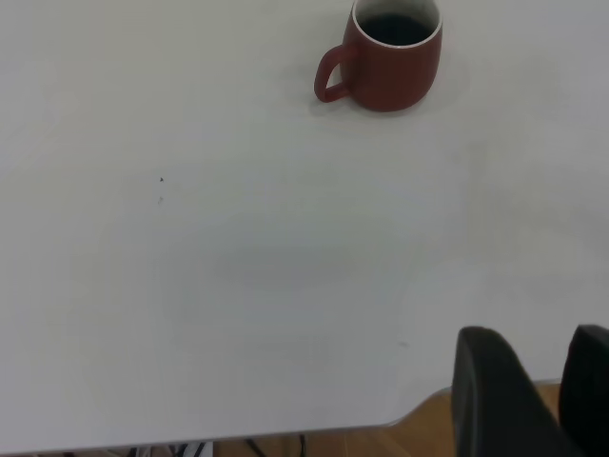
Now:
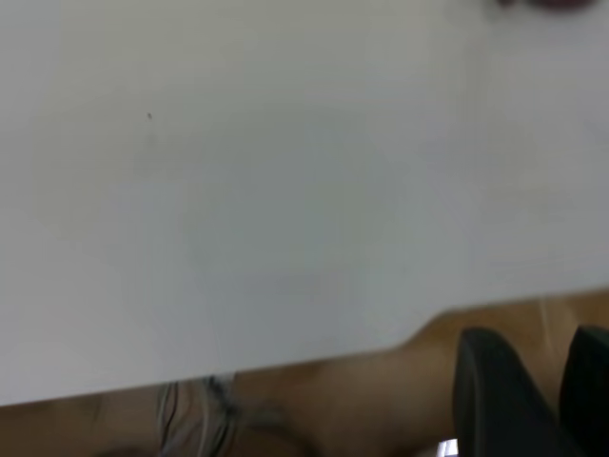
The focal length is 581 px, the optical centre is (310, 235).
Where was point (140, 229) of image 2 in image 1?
[135, 279]
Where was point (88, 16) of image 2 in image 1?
[116, 84]
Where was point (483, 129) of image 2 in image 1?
[485, 208]
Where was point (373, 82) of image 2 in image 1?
[379, 159]
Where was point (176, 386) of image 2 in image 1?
[149, 446]
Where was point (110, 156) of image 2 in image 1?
[116, 208]
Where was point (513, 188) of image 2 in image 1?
[515, 266]
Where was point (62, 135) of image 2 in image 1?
[72, 185]
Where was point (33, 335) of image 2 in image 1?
[6, 379]
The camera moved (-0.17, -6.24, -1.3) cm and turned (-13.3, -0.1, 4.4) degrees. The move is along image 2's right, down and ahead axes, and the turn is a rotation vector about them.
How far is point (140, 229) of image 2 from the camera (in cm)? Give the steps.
Same point in image 1: (135, 279)
Lens distortion: small
With the camera's turn undone = (135, 279) rotated by (13.3, 0.1, -4.4) degrees = (134, 157)
Shift in y = 157 − 229 = -72 px
Pixels from centre = 157 − 235 = -78 px
Depth = (focal length × move down − pixels from centre × move ahead) ÷ shift = (581 × (-6.24) − (-78) × (-1.3)) ÷ (-72) = (-3625.44 − 101.4) ÷ (-72) = -3726.84 ÷ (-72) = 51.8 cm
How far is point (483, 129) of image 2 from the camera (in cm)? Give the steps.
Same point in image 1: (485, 208)
Lens distortion: small
With the camera's turn undone = (485, 208) rotated by (13.3, 0.1, -4.4) degrees = (485, 55)
Shift in y = 55 − 129 = -74 px
Pixels from centre = 55 − 235 = -180 px
Depth = (focal length × move down − pixels from centre × move ahead) ÷ shift = (581 × (-6.24) − (-180) × (-1.3)) ÷ (-74) = (-3625.44 − 234) ÷ (-74) = -3859.44 ÷ (-74) = 52.2 cm
